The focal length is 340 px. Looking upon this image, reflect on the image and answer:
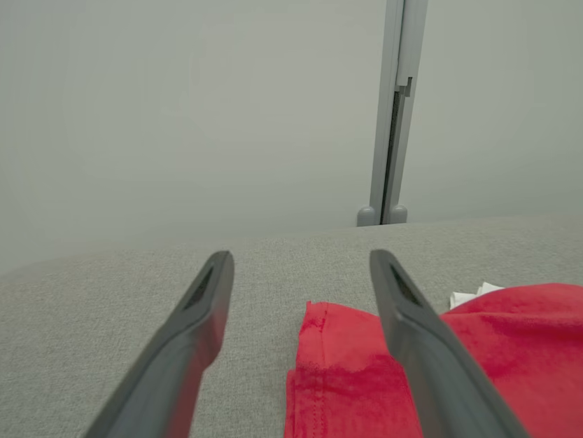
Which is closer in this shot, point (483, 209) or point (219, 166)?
point (219, 166)

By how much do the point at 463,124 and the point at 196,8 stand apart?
0.544 m

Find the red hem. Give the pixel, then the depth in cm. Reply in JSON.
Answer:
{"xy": [311, 361], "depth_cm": 19.6}

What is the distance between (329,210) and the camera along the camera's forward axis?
0.757m

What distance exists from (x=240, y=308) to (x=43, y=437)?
152 mm

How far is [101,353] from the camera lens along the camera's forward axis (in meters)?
0.258

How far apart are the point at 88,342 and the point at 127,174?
0.486 metres

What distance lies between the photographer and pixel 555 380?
0.173 m

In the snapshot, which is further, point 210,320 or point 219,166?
point 219,166

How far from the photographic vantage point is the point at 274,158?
27.42 inches

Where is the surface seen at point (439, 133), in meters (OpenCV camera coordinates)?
(0.306, -0.177, 0.694)

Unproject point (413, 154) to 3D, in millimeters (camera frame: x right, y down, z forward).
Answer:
(258, -136, 713)

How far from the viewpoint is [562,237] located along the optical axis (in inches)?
15.06

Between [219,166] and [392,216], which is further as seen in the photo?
[392,216]

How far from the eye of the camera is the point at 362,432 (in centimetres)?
17.8

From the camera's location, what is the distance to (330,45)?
615mm

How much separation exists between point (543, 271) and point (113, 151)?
708mm

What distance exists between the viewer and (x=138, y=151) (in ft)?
2.205
